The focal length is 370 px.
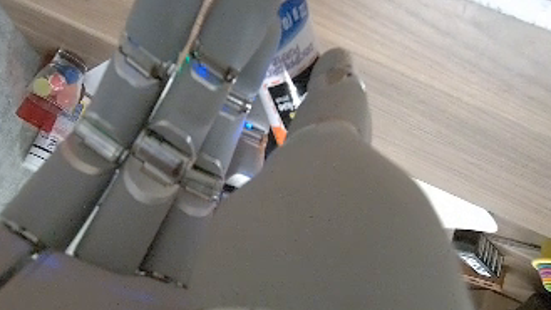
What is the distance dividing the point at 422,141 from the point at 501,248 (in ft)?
1.44

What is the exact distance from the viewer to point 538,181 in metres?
0.40

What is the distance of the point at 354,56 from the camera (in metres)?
0.34

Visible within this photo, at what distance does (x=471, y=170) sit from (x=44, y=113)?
2.543 feet

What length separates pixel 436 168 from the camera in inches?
17.79

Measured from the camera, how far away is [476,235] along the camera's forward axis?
70.9cm

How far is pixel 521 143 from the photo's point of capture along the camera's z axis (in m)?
0.36

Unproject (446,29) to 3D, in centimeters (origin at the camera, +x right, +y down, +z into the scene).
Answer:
(11.5, -7.8, 28.3)

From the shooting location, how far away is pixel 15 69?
0.72 meters

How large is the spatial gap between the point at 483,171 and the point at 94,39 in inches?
22.82

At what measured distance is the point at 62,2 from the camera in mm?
436

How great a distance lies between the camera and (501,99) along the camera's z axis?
1.065 ft

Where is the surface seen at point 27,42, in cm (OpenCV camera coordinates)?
(-51.8, -21.7, 73.2)

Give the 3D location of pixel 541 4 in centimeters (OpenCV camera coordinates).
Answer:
(15.1, -7.9, 24.7)

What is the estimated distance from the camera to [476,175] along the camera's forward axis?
43.4cm
